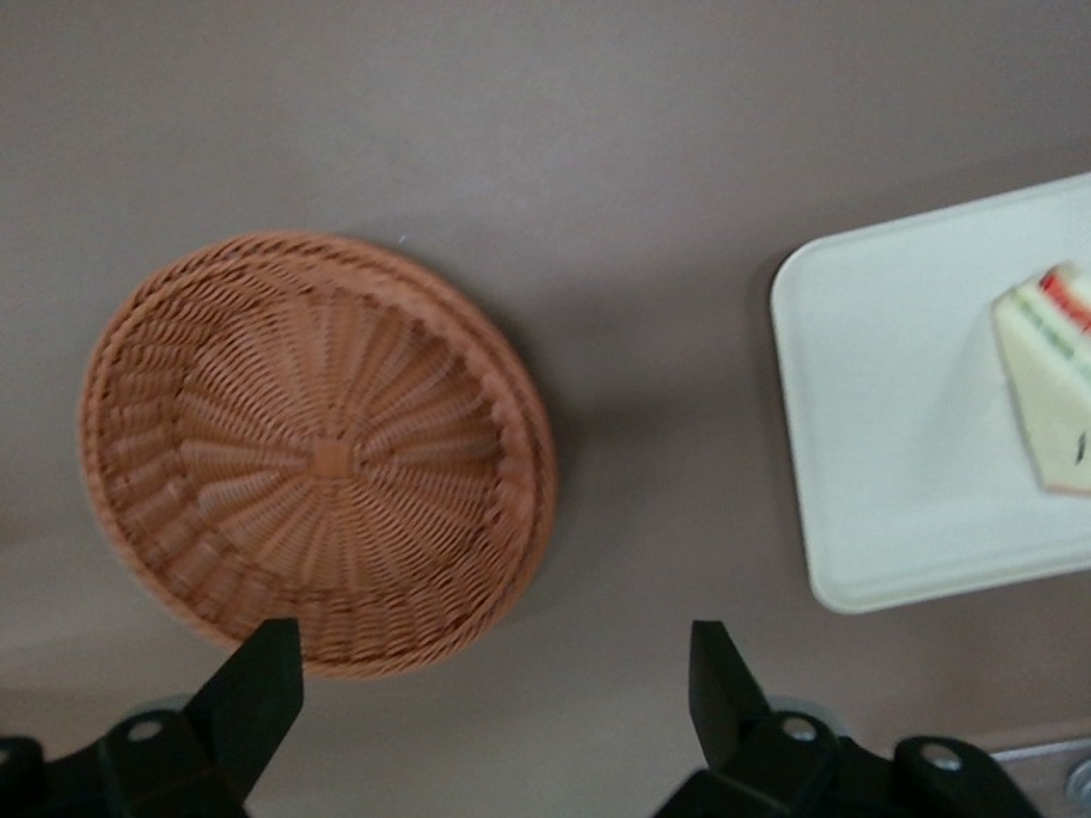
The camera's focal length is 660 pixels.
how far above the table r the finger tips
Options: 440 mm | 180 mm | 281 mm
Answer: 281 mm
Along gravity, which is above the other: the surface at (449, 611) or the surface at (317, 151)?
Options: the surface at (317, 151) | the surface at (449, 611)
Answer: the surface at (449, 611)
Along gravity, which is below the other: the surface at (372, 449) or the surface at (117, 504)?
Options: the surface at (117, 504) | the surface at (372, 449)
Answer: the surface at (372, 449)
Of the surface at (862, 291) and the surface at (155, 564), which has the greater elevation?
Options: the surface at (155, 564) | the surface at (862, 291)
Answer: the surface at (155, 564)
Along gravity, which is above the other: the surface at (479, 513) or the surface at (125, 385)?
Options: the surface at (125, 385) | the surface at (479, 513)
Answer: the surface at (125, 385)
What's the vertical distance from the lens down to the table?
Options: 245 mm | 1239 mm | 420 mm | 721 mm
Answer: 420 mm
